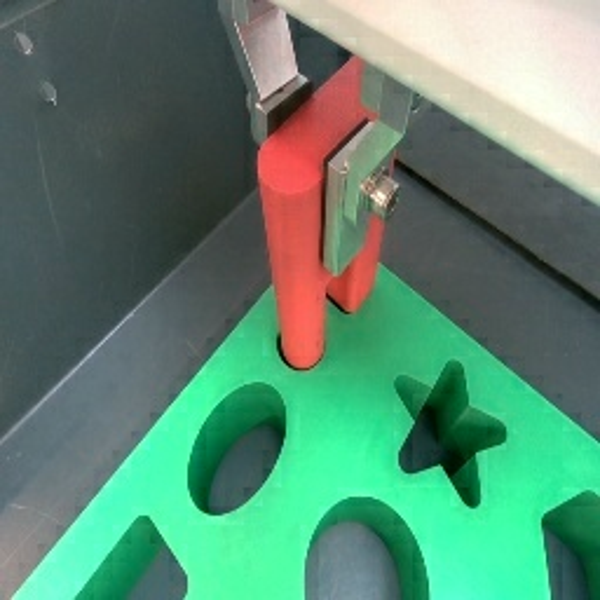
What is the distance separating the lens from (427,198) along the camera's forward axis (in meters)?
0.315

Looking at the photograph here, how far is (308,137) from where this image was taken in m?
0.118

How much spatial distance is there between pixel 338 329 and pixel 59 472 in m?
0.181

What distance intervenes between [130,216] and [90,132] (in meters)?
0.047

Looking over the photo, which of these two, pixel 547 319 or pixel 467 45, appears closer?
pixel 467 45

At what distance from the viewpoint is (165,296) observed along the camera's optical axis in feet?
0.901

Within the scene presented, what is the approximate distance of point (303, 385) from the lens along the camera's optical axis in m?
0.191

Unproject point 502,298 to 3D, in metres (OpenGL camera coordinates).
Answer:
(0.156, 0.001, -0.271)

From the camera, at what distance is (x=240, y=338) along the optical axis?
203 millimetres

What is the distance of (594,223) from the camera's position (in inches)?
10.16

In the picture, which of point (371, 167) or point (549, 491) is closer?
point (371, 167)

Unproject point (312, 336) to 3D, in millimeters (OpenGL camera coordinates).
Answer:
(9, -13, -171)

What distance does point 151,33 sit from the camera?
0.221m

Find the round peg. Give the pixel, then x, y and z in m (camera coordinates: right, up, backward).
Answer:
[294, 247], at (0.000, 0.014, -0.126)

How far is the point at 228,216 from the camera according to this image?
307mm

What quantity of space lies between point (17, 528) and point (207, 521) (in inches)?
5.10

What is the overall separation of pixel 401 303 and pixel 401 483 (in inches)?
3.02

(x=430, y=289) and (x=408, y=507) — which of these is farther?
(x=430, y=289)

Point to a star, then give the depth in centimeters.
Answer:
(451, 434), 21.0 centimeters
